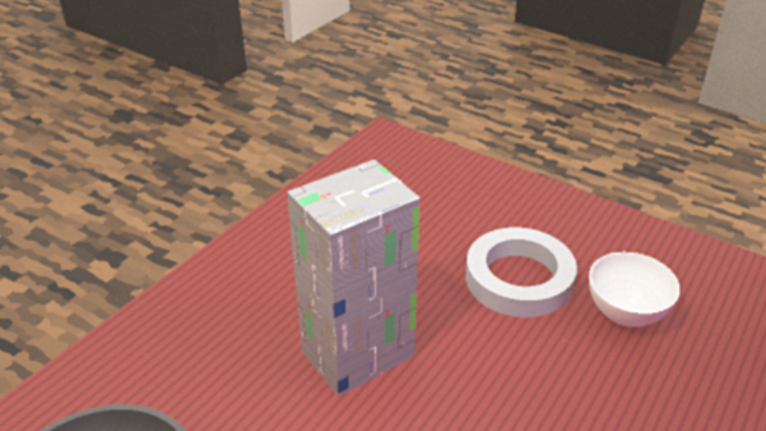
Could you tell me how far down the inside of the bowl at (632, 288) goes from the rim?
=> 4.3 centimetres
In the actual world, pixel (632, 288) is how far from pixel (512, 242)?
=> 13.6 centimetres
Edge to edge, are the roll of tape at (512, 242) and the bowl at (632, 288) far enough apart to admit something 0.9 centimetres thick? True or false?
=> True
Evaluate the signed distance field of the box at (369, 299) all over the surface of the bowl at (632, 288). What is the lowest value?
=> 18.0 centimetres
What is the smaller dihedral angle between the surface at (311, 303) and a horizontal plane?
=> 90 deg
